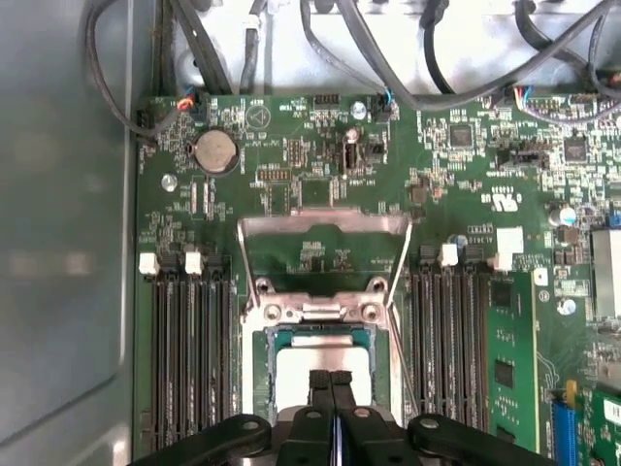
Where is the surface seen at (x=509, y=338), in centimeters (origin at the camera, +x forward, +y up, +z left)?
(16.5, -4.3, -8.7)

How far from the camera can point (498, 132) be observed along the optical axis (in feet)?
0.64

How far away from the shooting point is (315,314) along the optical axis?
18.1cm

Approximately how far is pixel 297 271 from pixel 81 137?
0.11 meters

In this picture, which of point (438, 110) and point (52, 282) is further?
point (438, 110)

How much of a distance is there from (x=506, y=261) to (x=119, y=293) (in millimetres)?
175

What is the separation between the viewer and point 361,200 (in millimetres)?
191

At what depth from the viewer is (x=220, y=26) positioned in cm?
21.3

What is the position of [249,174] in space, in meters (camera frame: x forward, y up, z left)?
(0.191, 0.031, 0.029)

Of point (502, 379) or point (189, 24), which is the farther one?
point (189, 24)

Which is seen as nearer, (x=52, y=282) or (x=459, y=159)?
(x=52, y=282)

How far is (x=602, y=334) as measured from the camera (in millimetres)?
187

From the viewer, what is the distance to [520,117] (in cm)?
19.5

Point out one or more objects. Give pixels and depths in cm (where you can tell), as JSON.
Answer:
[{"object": "cpu cover", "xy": [325, 226], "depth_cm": 18.9}, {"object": "thin wire locking lever", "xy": [399, 349]}]

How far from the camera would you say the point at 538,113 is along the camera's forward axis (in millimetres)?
195

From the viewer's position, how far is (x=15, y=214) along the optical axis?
112mm

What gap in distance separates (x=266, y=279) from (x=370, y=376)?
67 mm

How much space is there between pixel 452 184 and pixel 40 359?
18.5 cm
